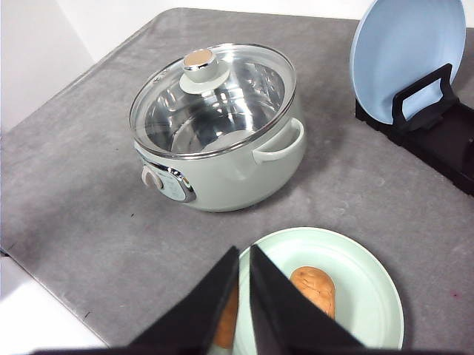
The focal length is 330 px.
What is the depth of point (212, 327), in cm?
6.5
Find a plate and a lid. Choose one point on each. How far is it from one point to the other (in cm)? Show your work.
Plate: at (369, 310), depth ≈ 36.6 cm
Lid: at (216, 99), depth ≈ 56.0 cm
Gap across the image ≈ 33.0 cm
Depth gap = 56.0 - 36.6 = 19.4 cm
Total distance = sqrt(gap across the image^2 + depth gap^2) = sqrt(33.0^2 + 19.4^2) = 38.3 cm
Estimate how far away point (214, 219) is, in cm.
50.0
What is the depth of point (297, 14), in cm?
83.2
